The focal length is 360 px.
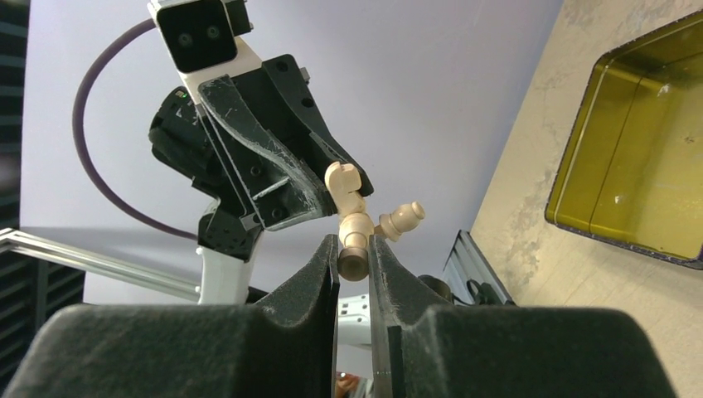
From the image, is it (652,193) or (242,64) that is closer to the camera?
(242,64)

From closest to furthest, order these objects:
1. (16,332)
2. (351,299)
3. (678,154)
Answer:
(678,154), (351,299), (16,332)

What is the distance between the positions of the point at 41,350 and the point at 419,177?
27.10 inches

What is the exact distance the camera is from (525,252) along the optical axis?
48.3 cm

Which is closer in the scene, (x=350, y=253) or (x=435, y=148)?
(x=350, y=253)

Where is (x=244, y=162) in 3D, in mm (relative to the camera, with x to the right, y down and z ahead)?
(-70, -26, 223)

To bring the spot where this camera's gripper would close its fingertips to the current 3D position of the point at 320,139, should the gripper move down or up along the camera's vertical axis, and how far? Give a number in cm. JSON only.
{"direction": "up", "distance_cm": 5.1}

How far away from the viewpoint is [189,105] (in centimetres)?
29.0

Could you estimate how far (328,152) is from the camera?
7.50 inches

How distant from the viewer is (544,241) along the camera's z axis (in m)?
0.45

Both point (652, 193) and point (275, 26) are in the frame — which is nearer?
point (652, 193)

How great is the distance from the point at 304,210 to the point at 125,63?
2.139ft

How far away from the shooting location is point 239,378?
0.03 m

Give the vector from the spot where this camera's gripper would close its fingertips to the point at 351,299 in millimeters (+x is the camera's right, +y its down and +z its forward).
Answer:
(-7, 113, 340)

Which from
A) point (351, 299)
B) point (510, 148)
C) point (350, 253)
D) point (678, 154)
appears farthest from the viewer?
point (510, 148)

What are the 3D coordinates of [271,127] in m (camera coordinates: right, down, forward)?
(-0.052, -0.046, 0.214)

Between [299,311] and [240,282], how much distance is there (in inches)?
14.60

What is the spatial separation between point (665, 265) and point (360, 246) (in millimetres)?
274

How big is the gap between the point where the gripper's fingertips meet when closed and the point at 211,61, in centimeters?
17.0

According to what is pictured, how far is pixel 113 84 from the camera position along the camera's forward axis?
2.152ft

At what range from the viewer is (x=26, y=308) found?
2.40m

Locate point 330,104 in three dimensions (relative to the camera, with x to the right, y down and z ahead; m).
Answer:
(-0.052, -0.187, 0.666)

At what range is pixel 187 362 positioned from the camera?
3.1 centimetres

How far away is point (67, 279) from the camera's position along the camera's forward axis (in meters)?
2.54

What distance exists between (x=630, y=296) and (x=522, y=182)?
270mm

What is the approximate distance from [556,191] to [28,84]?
2.927 ft

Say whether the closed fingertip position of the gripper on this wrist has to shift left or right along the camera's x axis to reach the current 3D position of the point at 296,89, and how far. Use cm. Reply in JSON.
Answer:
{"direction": "left", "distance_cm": 3.7}
